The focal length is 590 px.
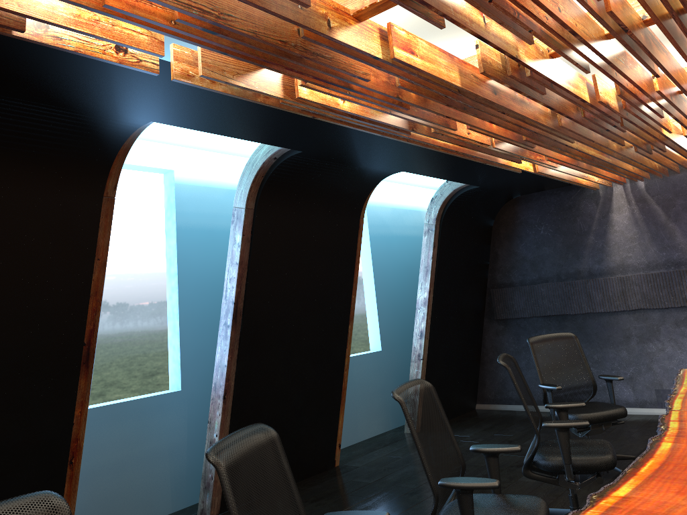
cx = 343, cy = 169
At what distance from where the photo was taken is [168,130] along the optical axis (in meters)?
5.85

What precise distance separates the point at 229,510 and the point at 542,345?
4.45 m

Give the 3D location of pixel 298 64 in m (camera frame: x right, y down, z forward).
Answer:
(-0.23, -0.54, 3.01)

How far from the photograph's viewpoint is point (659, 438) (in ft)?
10.5

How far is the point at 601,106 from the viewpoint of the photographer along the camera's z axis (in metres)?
4.38

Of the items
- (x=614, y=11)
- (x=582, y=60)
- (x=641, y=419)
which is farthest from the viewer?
(x=641, y=419)

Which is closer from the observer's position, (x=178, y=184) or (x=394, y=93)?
(x=394, y=93)

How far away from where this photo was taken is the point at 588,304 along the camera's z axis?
804 centimetres

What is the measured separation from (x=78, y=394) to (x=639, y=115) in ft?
15.6

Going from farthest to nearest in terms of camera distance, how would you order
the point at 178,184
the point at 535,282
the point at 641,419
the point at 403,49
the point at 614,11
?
1. the point at 535,282
2. the point at 641,419
3. the point at 178,184
4. the point at 403,49
5. the point at 614,11

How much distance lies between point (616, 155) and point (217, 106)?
4.28 meters

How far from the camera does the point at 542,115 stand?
459 centimetres

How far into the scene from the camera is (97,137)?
404 cm

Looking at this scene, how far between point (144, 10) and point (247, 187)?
307 cm

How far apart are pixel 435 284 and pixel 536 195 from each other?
7.11ft

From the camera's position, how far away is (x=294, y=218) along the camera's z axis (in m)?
5.81

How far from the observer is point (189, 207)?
6.33 m

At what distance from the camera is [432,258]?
783cm

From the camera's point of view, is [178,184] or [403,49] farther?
[178,184]

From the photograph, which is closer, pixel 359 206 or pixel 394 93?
pixel 394 93

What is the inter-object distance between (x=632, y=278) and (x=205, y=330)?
5478 mm

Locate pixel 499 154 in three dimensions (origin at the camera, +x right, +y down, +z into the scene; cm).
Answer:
(146, -14, 552)

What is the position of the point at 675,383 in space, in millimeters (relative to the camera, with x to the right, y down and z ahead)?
(2705, 1745, 4797)
